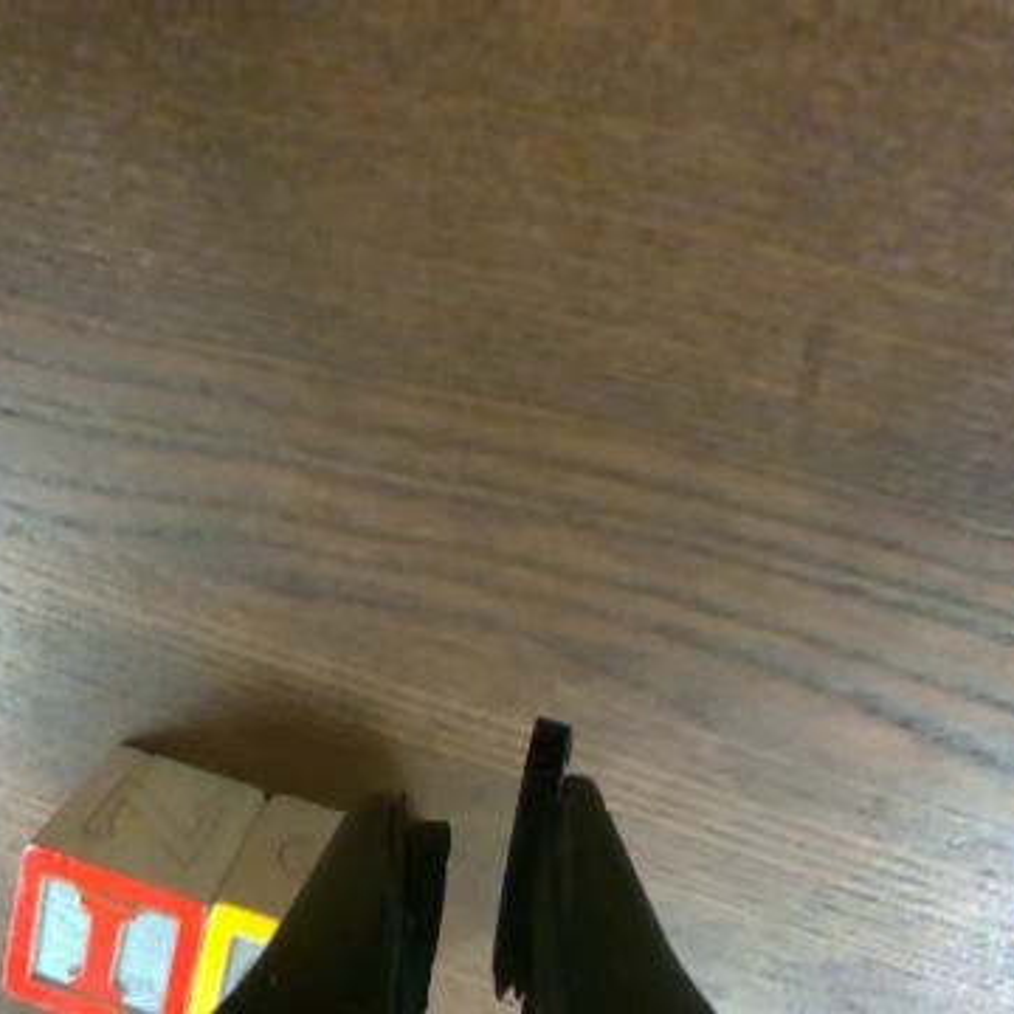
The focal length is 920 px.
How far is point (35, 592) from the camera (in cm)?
15.9
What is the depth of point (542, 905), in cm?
6.8
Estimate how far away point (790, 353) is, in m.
0.130
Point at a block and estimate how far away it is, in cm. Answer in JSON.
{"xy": [133, 849], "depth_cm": 14.3}
